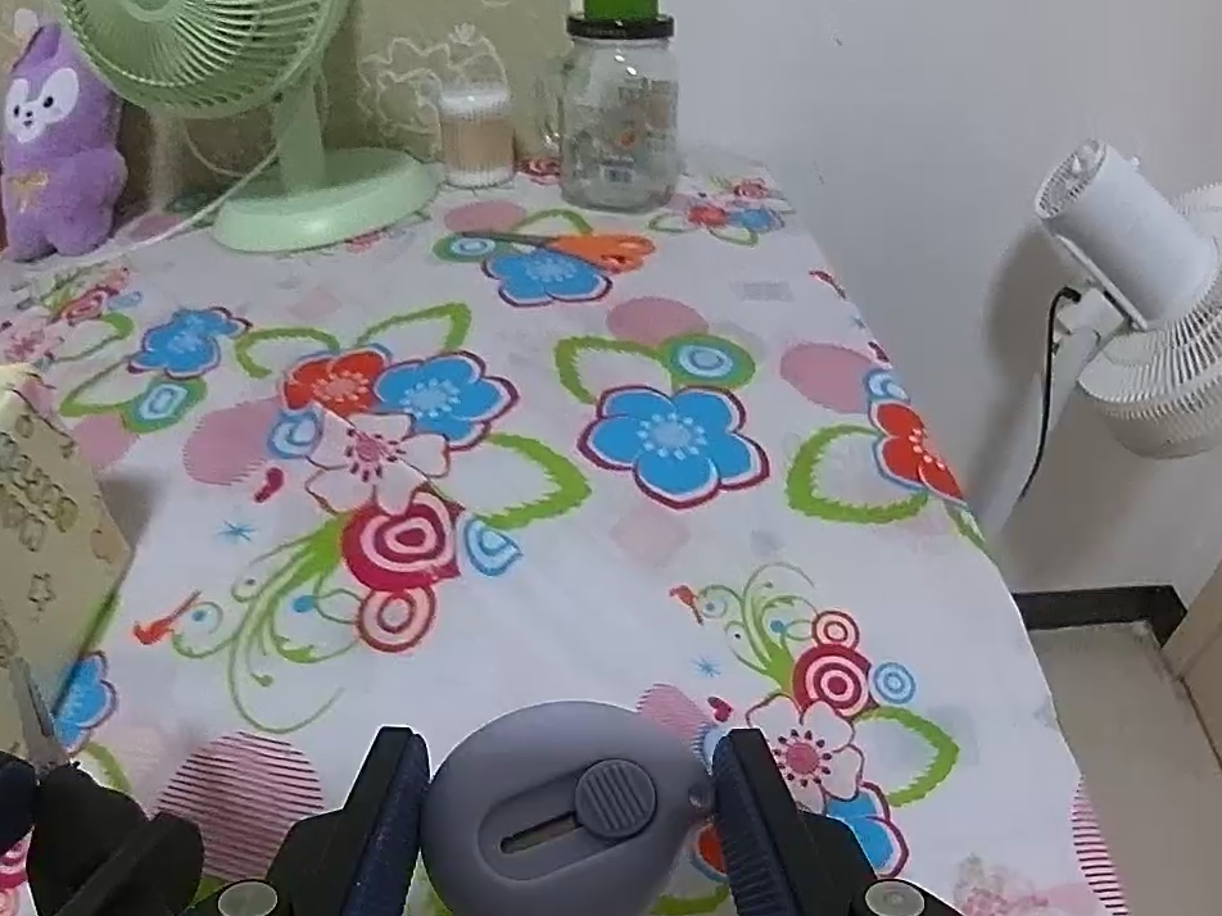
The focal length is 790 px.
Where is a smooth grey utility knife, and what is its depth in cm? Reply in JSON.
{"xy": [564, 846], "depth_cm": 11.0}
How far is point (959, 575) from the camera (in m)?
0.283
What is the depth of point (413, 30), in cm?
53.8
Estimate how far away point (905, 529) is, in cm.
30.0
